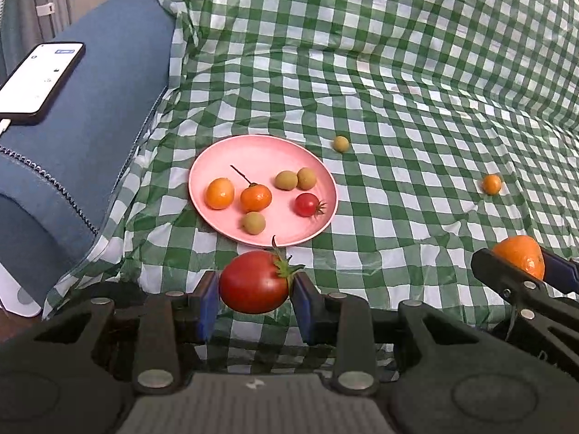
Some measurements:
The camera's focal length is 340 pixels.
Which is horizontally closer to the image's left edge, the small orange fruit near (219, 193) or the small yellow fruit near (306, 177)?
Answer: the small orange fruit
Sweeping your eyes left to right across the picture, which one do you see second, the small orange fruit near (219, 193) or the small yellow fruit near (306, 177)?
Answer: the small yellow fruit
